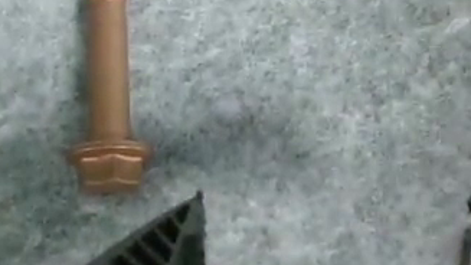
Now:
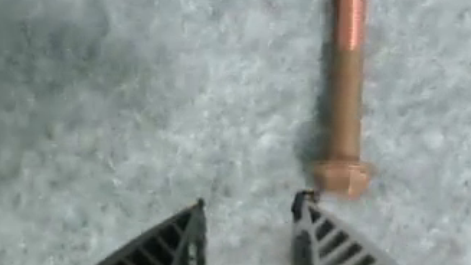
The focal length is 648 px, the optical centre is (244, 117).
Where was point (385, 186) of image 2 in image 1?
[173, 172]
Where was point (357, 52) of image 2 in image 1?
[118, 7]
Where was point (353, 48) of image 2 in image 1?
[112, 1]
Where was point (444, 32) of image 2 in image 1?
out of view
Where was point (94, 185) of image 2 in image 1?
out of view
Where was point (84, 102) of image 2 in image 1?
out of view
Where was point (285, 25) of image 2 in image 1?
out of view
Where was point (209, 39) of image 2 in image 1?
out of view
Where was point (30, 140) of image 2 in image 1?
out of view
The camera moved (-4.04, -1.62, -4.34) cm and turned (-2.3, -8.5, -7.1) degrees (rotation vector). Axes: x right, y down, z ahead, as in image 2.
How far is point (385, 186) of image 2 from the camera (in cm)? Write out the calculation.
Same point in image 1: (173, 172)
Lens distortion: small
With the camera's turn undone = (173, 172) rotated by (2.3, 8.5, 7.1) degrees = (265, 142)
Disparity in x = 265 - 385 = -120 px
Pixels from centre = 265 - 244 = 21 px
Depth = (focal length * move right - pixels from centre * move ahead) / disparity = (648 * (-4.04) - 21 * (-4.34)) / (-120) = (-2617.92 - (-91.14)) / (-120) = -2526.78 / (-120) = 21.1 cm
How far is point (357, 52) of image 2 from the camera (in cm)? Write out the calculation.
Same point in image 1: (118, 7)
Lens distortion: small
With the camera's turn undone = (118, 7) rotated by (2.3, 8.5, 7.1) degrees = (231, -27)
Disparity in x = 231 - 357 = -126 px
Pixels from centre = 231 - 244 = -13 px
Depth = (focal length * move right - pixels from centre * move ahead) / disparity = (648 * (-4.04) - (-13) * (-4.34)) / (-126) = (-2617.92 - 56.42) / (-126) = -2674.34 / (-126) = 21.2 cm
